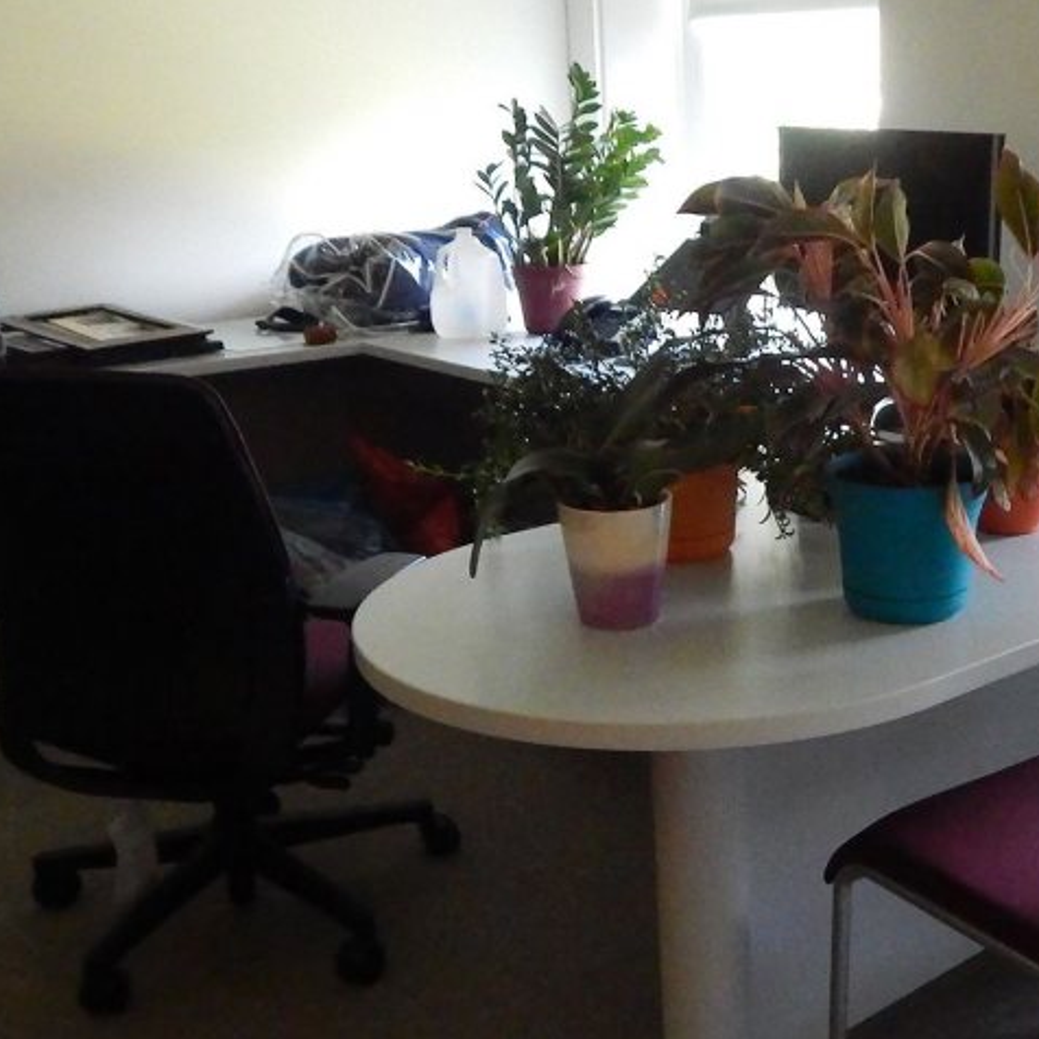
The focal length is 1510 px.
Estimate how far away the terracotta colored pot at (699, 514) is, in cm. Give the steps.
Edge pixels: (708, 468), (700, 564)
Actual span ≈ 12.1 cm
Apparent span = √((708 − 700)² + (564 − 468)²) = 96 px
Depth = focal length × actual span ÷ apparent span = 1510 × 12.1 ÷ 96 = 190.3 cm
